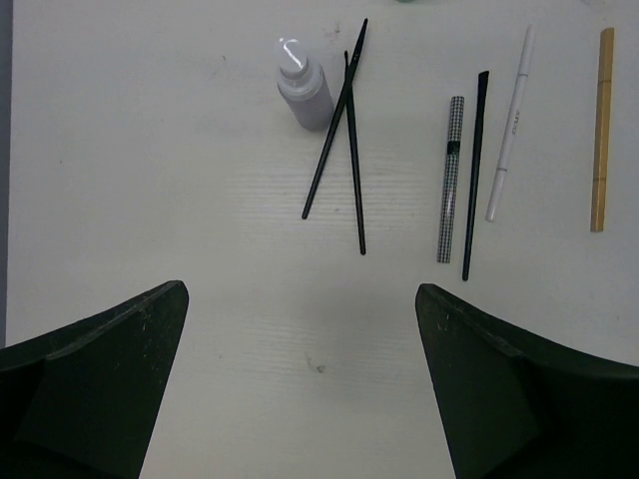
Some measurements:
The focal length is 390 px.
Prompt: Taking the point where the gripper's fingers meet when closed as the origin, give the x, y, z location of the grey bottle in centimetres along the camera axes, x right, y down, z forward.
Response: (-0.3, -10.9, 8.1)

